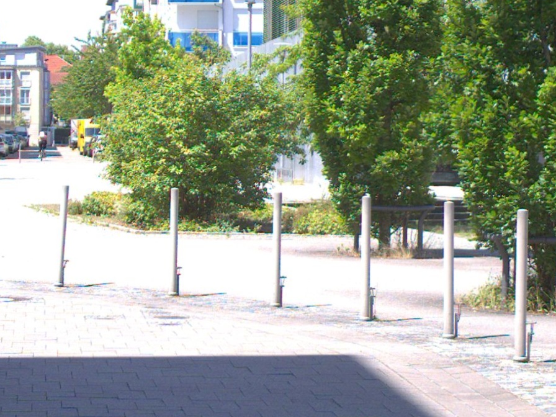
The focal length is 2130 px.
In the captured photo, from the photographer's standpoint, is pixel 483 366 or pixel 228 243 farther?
pixel 228 243

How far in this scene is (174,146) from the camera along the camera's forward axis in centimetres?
3294

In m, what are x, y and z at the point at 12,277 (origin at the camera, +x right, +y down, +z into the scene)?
(-2.71, 0.69, 21.56)

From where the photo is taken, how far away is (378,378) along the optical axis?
13150 millimetres

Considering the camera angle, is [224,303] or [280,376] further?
[224,303]

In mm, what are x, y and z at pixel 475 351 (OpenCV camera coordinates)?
(1350, 976, 14687)

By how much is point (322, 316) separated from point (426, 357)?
3.02 m

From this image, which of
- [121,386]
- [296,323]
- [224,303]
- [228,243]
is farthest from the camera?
[228,243]

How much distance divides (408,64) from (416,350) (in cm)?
1151

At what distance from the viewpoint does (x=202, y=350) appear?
48.5 ft

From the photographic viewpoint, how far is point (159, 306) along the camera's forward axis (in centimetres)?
1870

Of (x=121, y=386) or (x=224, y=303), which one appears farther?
(x=224, y=303)

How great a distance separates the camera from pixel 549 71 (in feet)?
57.6

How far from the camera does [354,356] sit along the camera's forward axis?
1446 centimetres

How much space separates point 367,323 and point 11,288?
181 inches

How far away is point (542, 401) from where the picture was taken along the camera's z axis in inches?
481

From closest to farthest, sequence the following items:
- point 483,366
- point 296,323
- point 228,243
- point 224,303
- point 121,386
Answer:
point 121,386
point 483,366
point 296,323
point 224,303
point 228,243

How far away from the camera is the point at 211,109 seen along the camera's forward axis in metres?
32.8

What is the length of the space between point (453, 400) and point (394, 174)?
13865 millimetres

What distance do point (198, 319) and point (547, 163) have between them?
3340 mm

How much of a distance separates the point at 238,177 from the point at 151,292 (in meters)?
13.6

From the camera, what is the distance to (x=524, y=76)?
17633 millimetres

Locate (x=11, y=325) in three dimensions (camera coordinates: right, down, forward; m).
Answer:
(-2.10, 0.91, 16.67)
